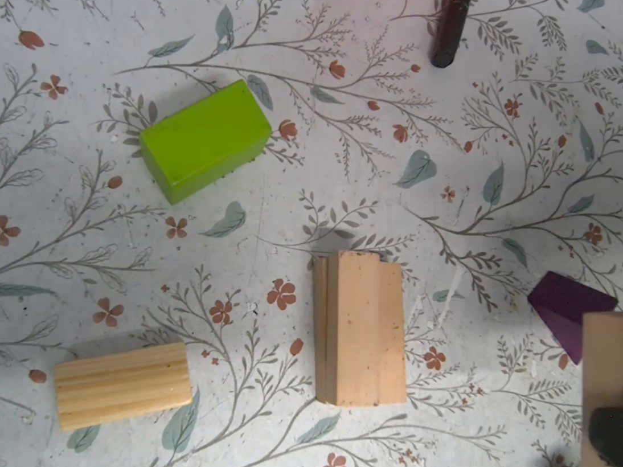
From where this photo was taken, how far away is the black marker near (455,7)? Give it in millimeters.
about 258 millimeters
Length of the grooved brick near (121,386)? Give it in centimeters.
about 6.0 centimeters
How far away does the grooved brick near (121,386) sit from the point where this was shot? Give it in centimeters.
about 18.3 centimeters
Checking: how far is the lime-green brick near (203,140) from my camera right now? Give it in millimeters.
about 191 millimeters
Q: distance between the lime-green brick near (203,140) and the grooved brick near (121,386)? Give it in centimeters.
about 11.8 centimeters
